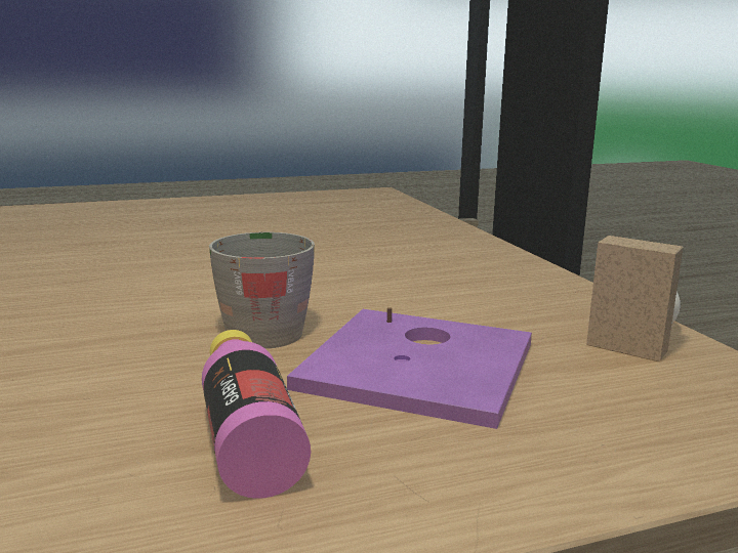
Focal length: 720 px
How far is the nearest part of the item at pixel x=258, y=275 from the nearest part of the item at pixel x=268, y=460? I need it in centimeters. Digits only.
4.8

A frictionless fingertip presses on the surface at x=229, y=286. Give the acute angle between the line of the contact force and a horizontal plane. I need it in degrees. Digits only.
7

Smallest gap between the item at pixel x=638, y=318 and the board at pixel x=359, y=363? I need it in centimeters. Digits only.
4.5

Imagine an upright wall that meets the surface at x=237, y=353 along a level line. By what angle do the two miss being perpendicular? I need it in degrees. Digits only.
7

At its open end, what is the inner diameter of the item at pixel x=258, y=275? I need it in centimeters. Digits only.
7.8

